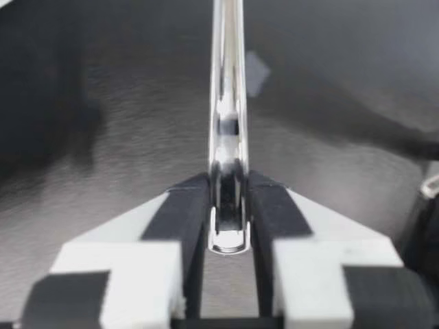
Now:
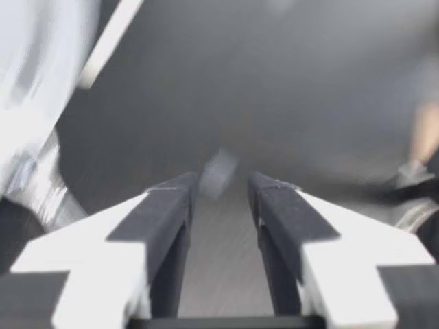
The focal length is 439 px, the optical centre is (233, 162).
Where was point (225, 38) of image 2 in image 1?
out of view
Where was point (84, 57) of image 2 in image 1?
out of view
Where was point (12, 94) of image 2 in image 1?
out of view
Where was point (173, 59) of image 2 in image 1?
out of view
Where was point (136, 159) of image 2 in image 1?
[144, 43]
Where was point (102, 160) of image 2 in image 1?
[102, 33]
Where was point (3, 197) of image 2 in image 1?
out of view
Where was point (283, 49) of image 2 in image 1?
out of view
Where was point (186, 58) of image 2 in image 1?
out of view
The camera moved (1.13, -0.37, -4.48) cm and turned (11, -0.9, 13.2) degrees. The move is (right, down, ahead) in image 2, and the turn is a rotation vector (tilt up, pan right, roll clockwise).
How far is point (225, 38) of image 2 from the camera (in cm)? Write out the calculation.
In image 1: out of view, so can't triangulate
Depth by eye ~ 31.8 cm
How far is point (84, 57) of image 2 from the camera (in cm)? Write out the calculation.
In image 1: out of view, so can't triangulate
Depth by eye ~ 25.5 cm
